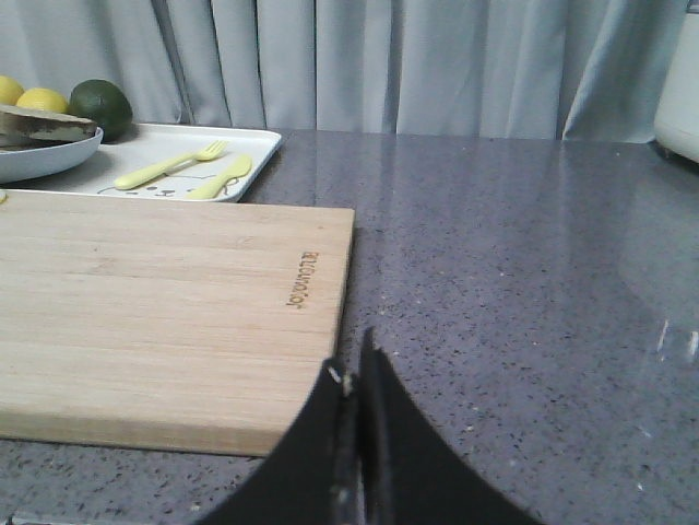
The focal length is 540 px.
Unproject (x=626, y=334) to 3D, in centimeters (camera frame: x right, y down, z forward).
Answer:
(15.7, 4.7, 30.4)

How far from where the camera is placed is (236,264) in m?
0.328

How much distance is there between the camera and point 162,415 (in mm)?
212

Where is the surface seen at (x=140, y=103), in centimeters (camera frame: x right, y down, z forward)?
(-28.7, -20.4, 75.4)

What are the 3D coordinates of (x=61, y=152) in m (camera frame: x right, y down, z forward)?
(-0.243, -0.083, 0.464)

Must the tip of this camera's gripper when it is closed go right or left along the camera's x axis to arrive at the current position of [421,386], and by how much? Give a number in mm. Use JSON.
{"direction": "right", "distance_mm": 32}

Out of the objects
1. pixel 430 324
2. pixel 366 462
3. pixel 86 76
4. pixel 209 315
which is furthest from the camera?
pixel 86 76

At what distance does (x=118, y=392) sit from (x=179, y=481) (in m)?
0.047

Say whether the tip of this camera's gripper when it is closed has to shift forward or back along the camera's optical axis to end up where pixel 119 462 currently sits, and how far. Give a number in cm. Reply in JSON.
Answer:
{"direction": "forward", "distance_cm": 9.3}

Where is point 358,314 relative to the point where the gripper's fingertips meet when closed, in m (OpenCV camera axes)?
(0.004, 0.006, 0.196)

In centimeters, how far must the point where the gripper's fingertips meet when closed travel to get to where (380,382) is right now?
2.0

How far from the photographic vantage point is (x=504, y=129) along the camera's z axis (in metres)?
0.730

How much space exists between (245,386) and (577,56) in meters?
0.649

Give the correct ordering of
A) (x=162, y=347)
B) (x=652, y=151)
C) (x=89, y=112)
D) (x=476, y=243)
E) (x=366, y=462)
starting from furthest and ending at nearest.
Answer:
(x=652, y=151), (x=89, y=112), (x=476, y=243), (x=162, y=347), (x=366, y=462)

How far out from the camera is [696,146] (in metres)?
0.564

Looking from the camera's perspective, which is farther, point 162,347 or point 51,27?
point 51,27

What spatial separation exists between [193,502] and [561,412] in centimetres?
16.0

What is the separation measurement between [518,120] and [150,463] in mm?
644

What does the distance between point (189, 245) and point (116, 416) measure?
15.6cm

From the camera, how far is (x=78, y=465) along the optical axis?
0.207m

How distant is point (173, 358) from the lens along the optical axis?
0.242 metres

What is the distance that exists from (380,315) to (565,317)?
0.108 m

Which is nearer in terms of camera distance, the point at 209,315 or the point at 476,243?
the point at 209,315

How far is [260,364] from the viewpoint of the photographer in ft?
0.787

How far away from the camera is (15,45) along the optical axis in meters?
0.728

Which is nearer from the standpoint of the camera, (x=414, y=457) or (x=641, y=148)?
(x=414, y=457)

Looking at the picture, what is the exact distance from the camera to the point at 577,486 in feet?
0.675
